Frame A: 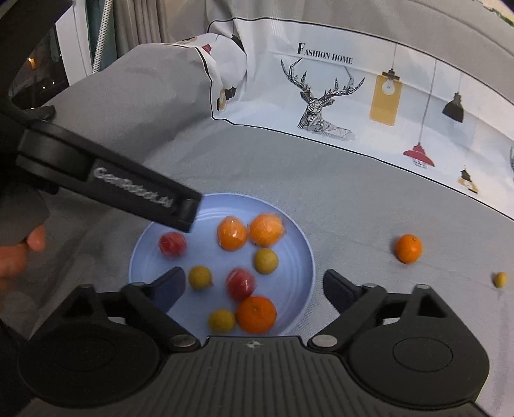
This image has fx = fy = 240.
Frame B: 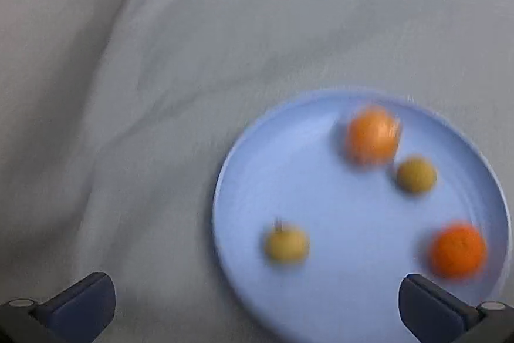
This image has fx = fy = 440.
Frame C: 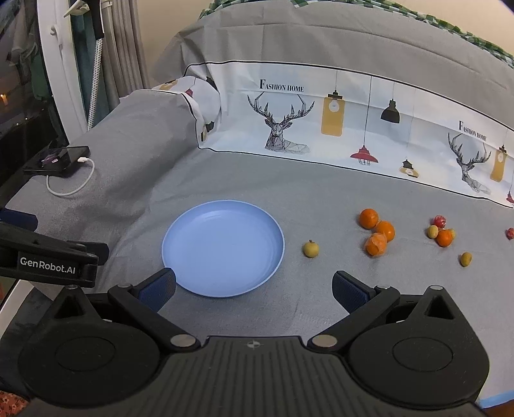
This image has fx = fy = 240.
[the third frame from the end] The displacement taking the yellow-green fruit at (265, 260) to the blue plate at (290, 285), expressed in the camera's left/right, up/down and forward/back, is 0.026 metres to the right, 0.027 metres down and 0.009 metres back.
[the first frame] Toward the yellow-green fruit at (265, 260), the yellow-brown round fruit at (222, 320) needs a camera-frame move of 0.041 metres to the right, 0.050 metres up and 0.046 metres forward.
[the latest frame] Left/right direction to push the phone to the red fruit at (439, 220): right.
